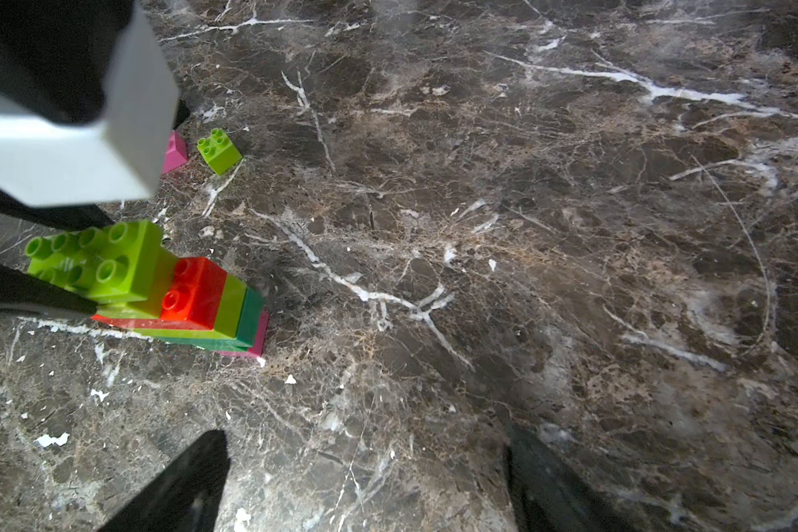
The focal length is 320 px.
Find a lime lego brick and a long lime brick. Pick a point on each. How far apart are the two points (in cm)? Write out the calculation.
Lime lego brick: at (216, 148), depth ≈ 32.1 cm
Long lime brick: at (235, 288), depth ≈ 19.4 cm
Gap across the image ≈ 14.0 cm
Depth gap = 32.1 - 19.4 = 12.7 cm
Distance = sqrt(gap across the image^2 + depth gap^2) = sqrt(14.0^2 + 12.7^2) = 18.9 cm
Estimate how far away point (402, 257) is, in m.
0.248
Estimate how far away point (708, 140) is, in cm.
23.0
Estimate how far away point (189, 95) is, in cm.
40.7
